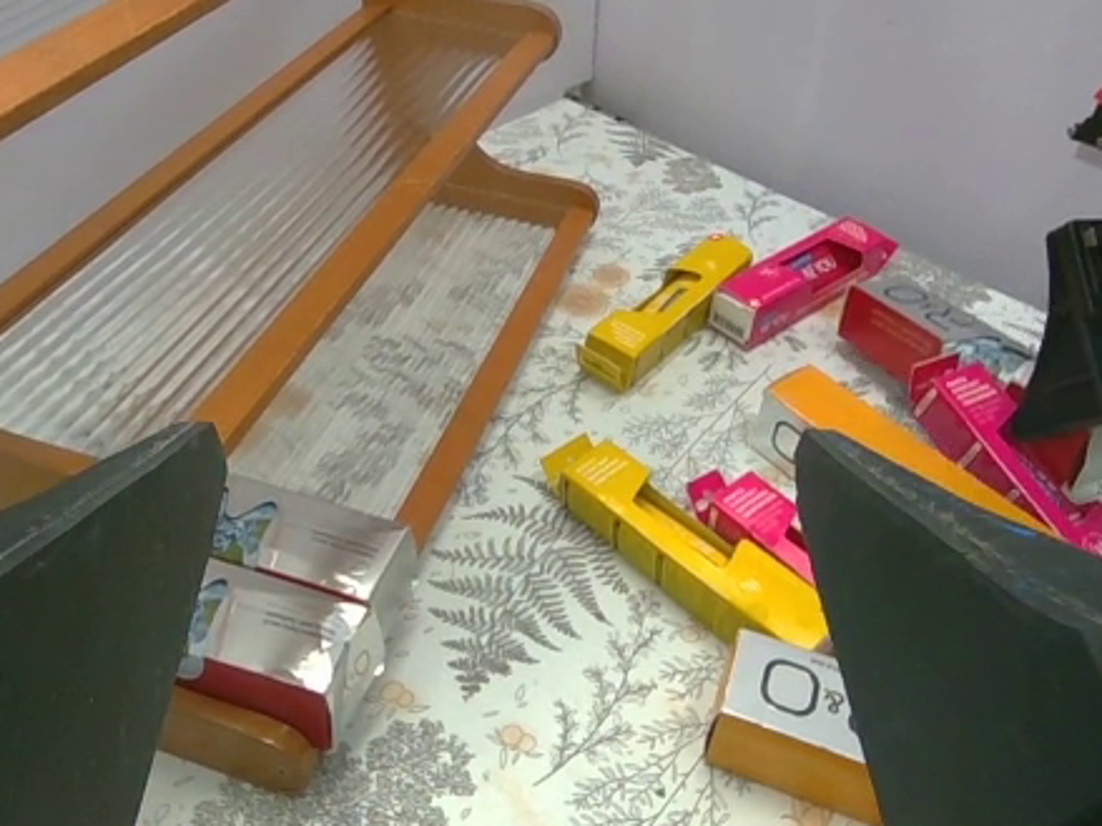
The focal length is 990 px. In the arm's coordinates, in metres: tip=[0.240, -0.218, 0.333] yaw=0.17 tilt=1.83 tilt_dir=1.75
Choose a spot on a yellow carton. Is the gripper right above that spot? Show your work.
Yellow carton: pixel (739, 586)
Spot straight below the gripper: below the image
Gap right in the image ~ 0.123 m
Gap up in the image ~ 0.204 m
Image right, in the arm's axes = (cos(yaw), sin(yaw)) = (cos(0.17), sin(0.17)) = (0.986, 0.169)
Image up, in the arm's axes = (-sin(yaw), cos(yaw)) = (-0.169, 0.986)
Move = gap right * image right + gap up * image up = 0.123 * (0.986, 0.169) + 0.204 * (-0.169, 0.986) = (0.087, 0.222) m
Goal = tip + move = (0.240, -0.218) + (0.087, 0.222) = (0.327, 0.004) m
Distance to move = sqrt(0.087**2 + 0.222**2) = 0.238 m
Lined up (within 0.02 m)? 0.238 >= 0.02, so no
